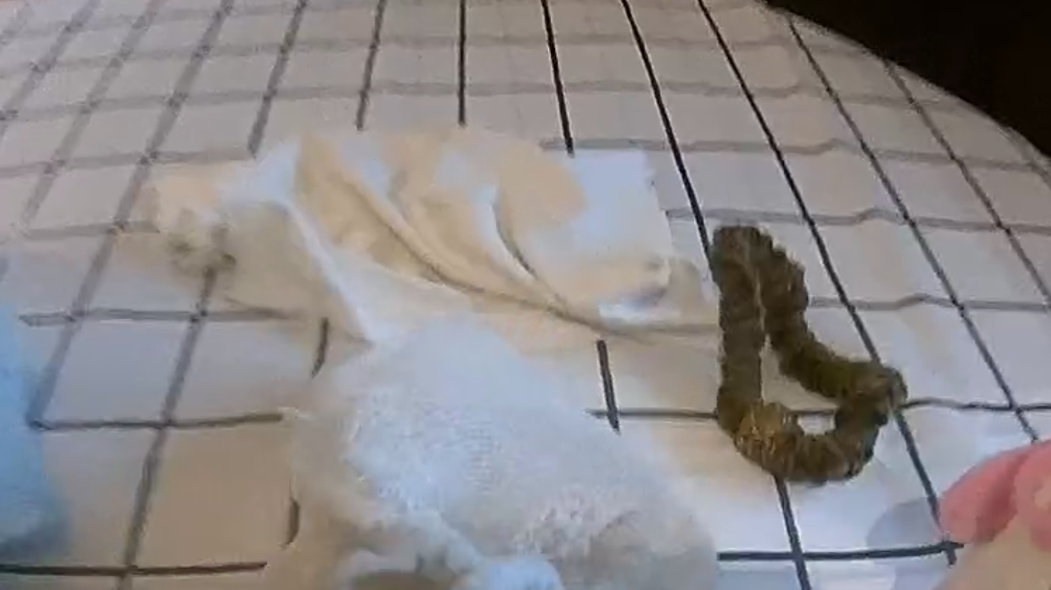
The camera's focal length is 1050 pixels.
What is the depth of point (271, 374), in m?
0.27
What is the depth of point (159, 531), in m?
0.23
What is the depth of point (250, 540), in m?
0.23
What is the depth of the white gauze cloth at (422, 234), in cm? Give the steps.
Actual size: about 15.6 cm
Opposite edges: (167, 247), (667, 222)
Apparent size = sqrt((667 - 167)^2 + (247 - 222)^2) = 501 px
Depth = focal length * actual size / apparent size = 1050 * 15.6 / 501 = 32.7 cm
